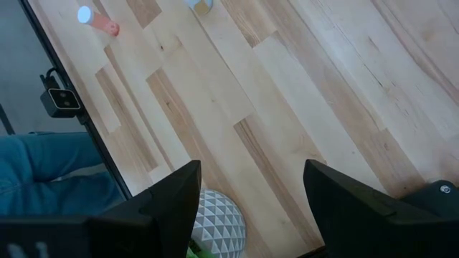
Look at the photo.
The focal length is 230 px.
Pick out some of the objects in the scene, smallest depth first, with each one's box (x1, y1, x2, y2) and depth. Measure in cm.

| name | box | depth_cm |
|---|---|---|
| white textured bowl | [192, 189, 246, 258] | 28.3 |
| pink bottle with white cap | [77, 6, 120, 37] | 35.5 |
| small black camera | [40, 69, 82, 118] | 40.0 |

